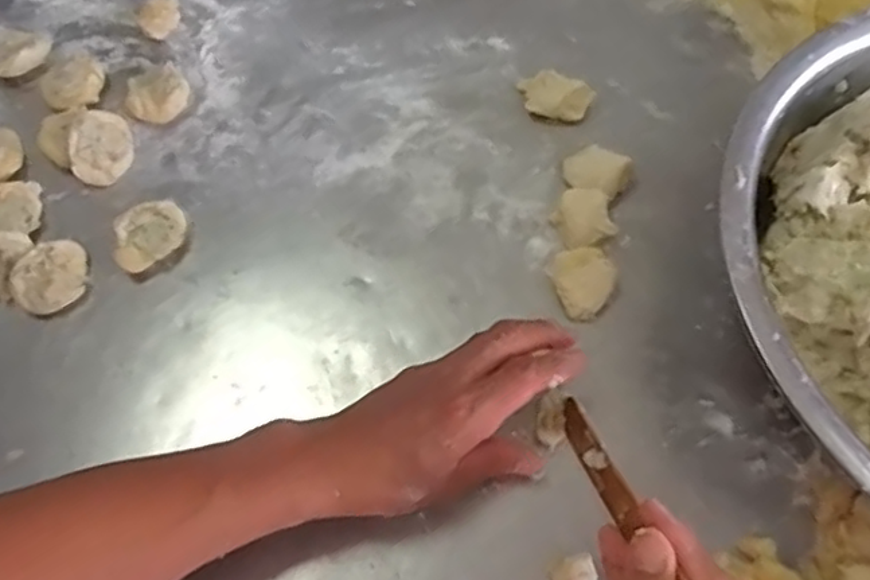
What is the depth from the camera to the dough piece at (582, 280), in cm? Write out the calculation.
Edge pixels: (582, 246), (582, 322)
True size across the line of sight ≈ 5.4 cm
Size in pixels = 322 − 246 = 76 px
Focal length ≈ 780 px
Distance from the camera = focal length × true size ÷ size in pixels = 780 × 5.4 ÷ 76 = 55.4 cm
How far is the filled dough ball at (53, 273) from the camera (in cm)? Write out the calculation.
Edge pixels: (8, 278), (89, 278)
True size across the line of sight ≈ 5.9 cm
Size in pixels = 89 − 8 = 81 px
Distance from the camera = focal length × true size ÷ size in pixels = 780 × 5.9 ÷ 81 = 56.8 cm
